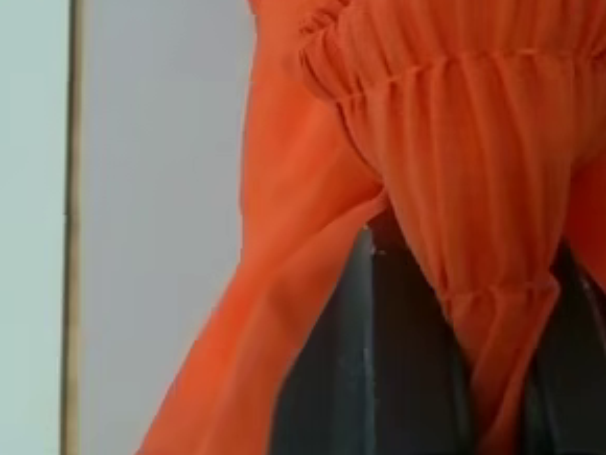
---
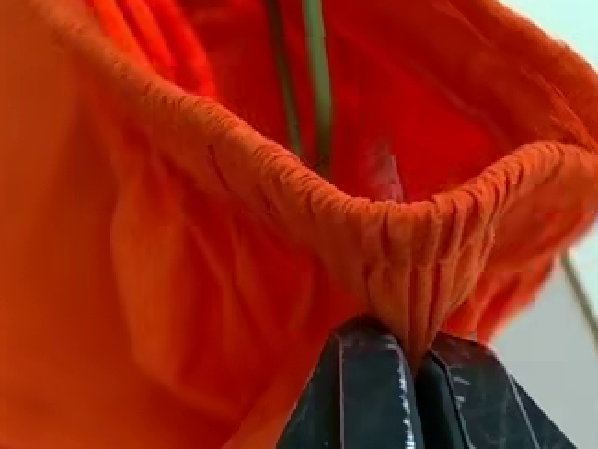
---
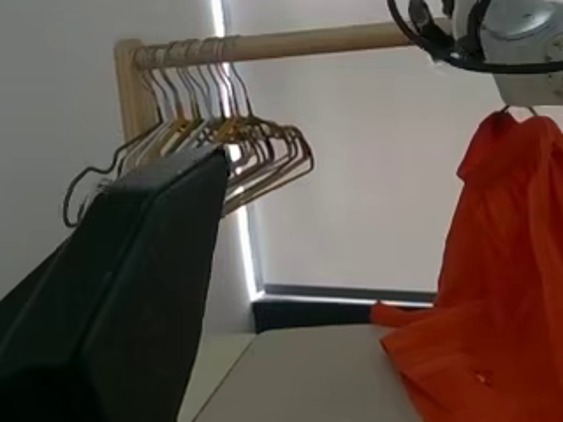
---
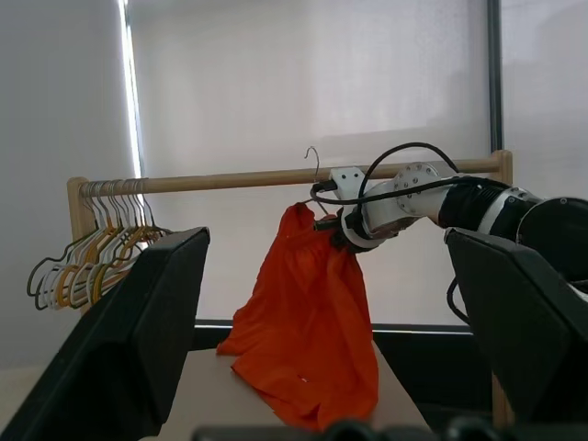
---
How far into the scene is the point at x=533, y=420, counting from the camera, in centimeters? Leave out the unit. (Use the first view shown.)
6.3
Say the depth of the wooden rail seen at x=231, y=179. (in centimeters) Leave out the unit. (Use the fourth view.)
72.2
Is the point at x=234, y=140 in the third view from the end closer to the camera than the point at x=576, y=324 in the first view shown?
no
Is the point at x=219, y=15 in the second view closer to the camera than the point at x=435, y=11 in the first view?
no
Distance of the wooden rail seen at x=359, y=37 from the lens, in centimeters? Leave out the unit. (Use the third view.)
74.0
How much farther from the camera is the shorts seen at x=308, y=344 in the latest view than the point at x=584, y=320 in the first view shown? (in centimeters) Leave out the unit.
51.2
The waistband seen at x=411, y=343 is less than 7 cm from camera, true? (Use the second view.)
no
